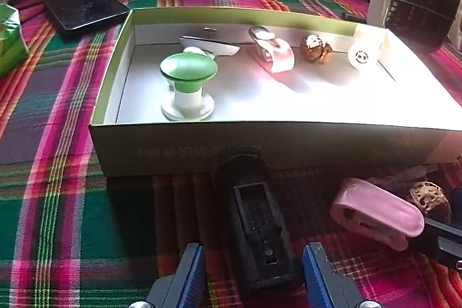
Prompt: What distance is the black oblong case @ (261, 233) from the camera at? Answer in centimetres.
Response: 12.0cm from the camera.

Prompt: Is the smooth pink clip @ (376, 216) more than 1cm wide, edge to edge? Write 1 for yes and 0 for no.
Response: 1

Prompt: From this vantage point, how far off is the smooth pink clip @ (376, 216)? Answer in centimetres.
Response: The depth is 13.2cm.

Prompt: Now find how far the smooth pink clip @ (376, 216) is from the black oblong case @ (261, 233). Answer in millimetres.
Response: It comes to 56mm.

